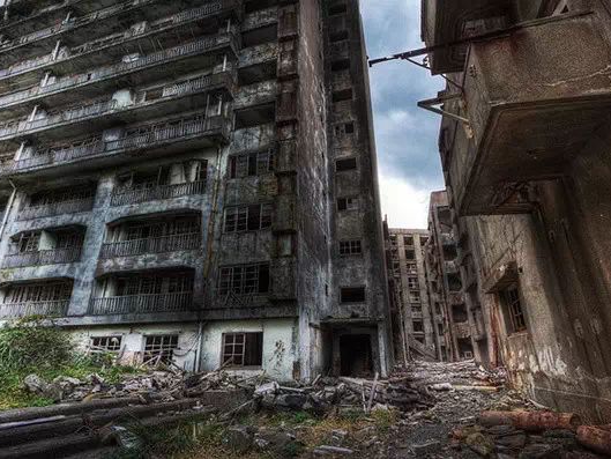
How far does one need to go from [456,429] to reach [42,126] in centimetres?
2950

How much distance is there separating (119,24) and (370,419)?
30.5 m

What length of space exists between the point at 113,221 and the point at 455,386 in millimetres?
19757

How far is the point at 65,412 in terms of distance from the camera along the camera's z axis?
25.7 ft

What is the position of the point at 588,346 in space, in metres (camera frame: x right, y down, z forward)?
(4.95, 2.04, 5.87)

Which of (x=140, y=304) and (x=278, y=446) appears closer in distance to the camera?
(x=278, y=446)

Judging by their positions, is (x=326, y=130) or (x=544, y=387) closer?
(x=544, y=387)

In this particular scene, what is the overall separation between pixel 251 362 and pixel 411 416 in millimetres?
8367

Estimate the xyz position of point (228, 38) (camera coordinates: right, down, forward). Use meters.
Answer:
(-4.82, -11.90, 21.21)

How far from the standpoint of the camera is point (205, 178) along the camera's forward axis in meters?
20.0

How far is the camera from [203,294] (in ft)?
54.4

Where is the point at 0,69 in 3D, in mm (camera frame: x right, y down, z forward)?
(-25773, -13485, 28988)

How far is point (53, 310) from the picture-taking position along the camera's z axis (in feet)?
63.8

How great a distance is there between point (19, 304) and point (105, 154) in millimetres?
10365

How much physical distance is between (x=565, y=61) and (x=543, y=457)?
5.52 metres

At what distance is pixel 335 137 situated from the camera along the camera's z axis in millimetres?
25535

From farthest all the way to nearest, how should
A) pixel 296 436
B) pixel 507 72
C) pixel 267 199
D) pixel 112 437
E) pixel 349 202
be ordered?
pixel 349 202 > pixel 267 199 > pixel 296 436 > pixel 112 437 > pixel 507 72

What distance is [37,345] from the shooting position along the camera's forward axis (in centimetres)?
1467

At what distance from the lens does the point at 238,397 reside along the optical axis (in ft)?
36.1

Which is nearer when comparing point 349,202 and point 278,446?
point 278,446

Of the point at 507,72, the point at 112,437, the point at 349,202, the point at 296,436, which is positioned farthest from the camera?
the point at 349,202

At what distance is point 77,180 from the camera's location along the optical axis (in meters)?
22.7

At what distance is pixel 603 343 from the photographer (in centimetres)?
541
